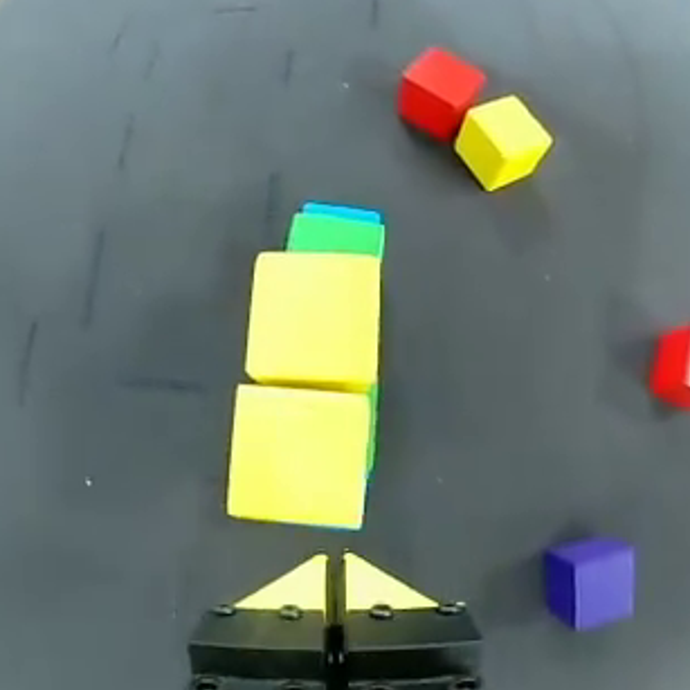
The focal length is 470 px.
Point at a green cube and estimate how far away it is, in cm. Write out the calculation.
Pixel: (315, 230)
Opposite edges: (292, 231), (383, 238)
Size in the image = sqrt((383 - 292)^2 + (238 - 231)^2) = 91 px
Real size ≈ 2.9 cm
Distance = focal length * real size / size in the image = 470 * 2.9 / 91 = 15.0 cm
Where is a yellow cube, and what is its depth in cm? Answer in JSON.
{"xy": [500, 144], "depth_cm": 17.9}
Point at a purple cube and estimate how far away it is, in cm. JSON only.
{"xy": [589, 574], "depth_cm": 15.7}
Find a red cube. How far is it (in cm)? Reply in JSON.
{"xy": [439, 84], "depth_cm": 18.3}
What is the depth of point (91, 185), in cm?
20.9
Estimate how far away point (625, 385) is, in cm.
19.7
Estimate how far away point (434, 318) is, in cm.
20.0
